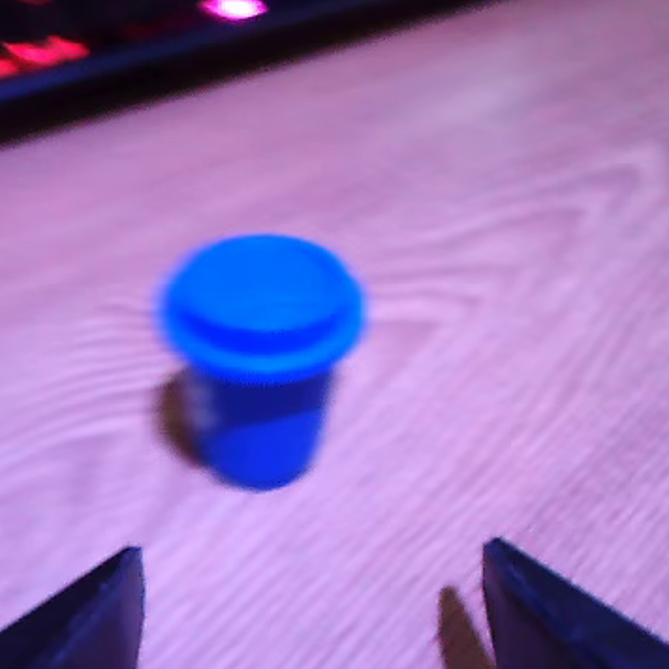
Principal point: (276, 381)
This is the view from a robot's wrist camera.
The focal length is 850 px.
how far is the cup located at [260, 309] from the camera along each axis (x right, y down, z forward)? give three numbers in cm.
(-0.3, -1.2, 13.6)
